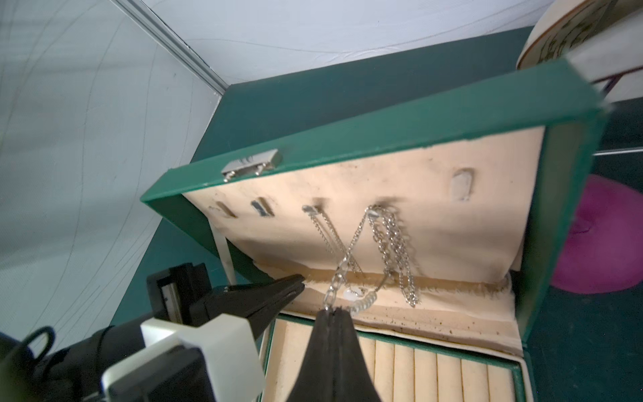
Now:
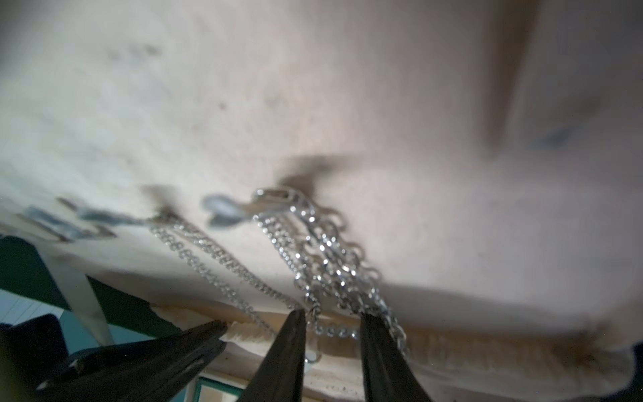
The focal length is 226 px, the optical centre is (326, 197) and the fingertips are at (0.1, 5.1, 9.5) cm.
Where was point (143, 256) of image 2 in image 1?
[275, 229]
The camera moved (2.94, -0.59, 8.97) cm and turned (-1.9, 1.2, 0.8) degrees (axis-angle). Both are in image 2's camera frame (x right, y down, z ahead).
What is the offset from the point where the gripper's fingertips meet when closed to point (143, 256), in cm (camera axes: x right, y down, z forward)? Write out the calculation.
Same point in image 1: (275, 229)
Lens distortion: small
Corrected for the turn = (275, 229) rotated by (1.9, -1.2, -0.8) degrees = (271, 222)
Disparity in x = 271 − 143 = 128 px
Pixels from centre = 271 − 326 = -55 px
Depth = (focal length × move right − pixels from centre × move ahead) / disparity = (226 × 2.94 − (-55) × 8.97) / 128 = (664.44 − (-493.35)) / 128 = 1157.79 / 128 = 9.0 cm
Right of the camera ≈ -7.4 cm
Down from the camera ≈ 2.2 cm
From the fingertips = (right, down, depth) − fingertips = (-7.4, 2.2, 9.0) − (0.1, 5.1, 9.5) = (-7.5, -2.9, -0.5) cm
Between the fingers? no
